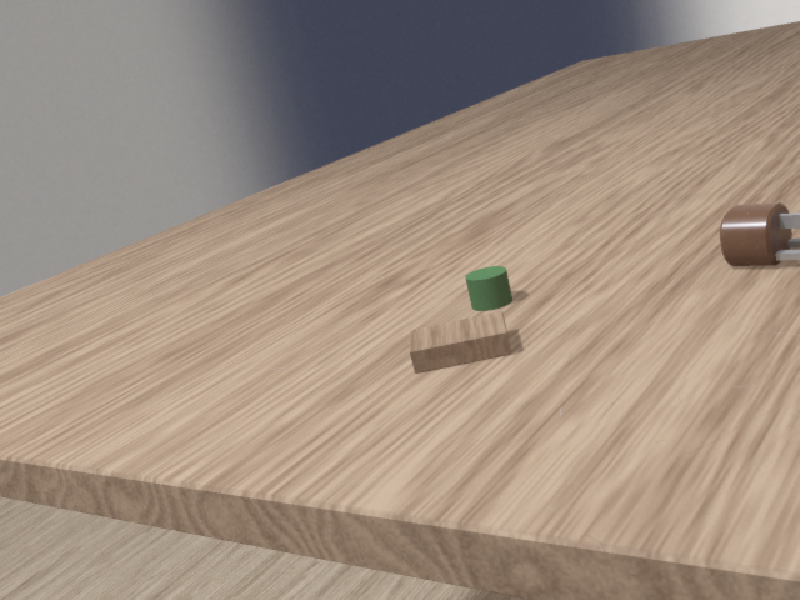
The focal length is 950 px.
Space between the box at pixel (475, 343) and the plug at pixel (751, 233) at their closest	0.14 metres
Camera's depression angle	16°
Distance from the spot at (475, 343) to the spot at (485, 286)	0.09 metres
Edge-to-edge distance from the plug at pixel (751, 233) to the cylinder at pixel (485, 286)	0.13 metres
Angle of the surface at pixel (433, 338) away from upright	90°
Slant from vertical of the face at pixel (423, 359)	0°
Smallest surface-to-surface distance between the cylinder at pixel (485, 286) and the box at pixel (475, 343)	0.05 metres
